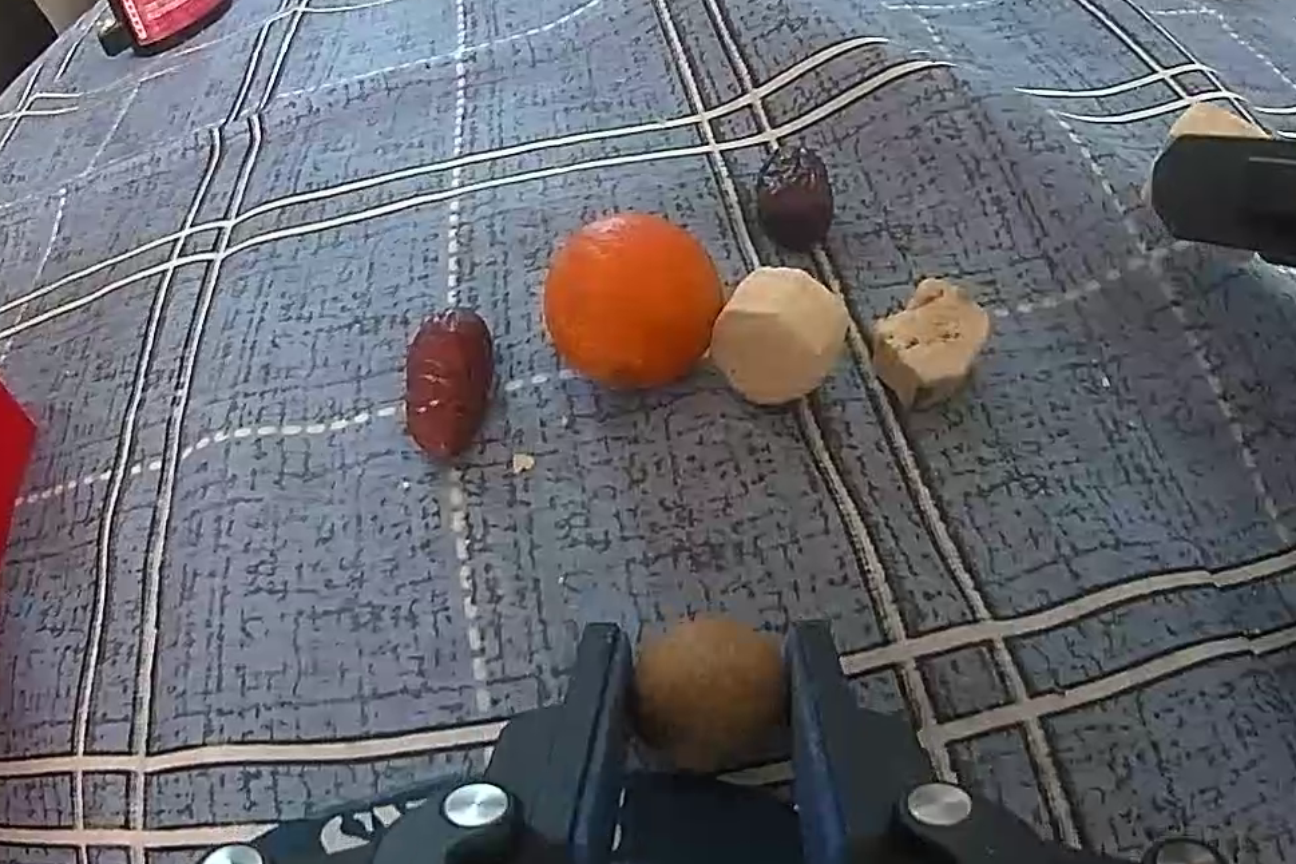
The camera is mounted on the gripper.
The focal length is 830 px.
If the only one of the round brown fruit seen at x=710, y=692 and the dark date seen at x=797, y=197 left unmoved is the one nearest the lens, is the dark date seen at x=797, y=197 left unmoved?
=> No.
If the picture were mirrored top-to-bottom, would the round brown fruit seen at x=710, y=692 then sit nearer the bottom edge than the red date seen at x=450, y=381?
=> No.
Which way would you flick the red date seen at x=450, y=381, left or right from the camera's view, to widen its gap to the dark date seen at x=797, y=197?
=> Left.
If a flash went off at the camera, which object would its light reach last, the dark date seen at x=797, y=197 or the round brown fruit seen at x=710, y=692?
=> The dark date.
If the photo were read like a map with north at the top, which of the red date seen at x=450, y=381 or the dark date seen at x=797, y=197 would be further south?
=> The red date.
